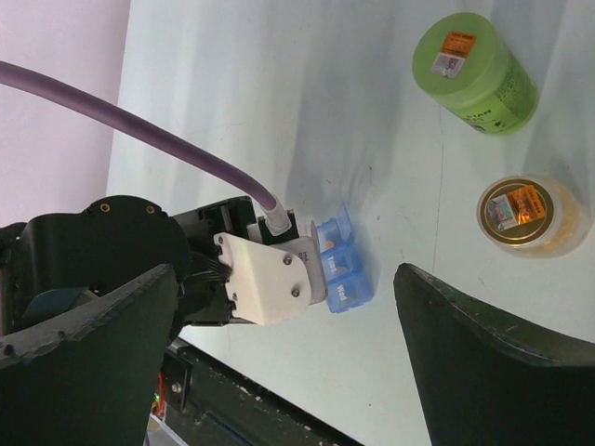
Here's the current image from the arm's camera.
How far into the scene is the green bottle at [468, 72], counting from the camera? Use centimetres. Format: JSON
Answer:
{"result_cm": 22.5}
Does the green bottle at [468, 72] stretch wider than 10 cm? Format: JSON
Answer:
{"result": false}
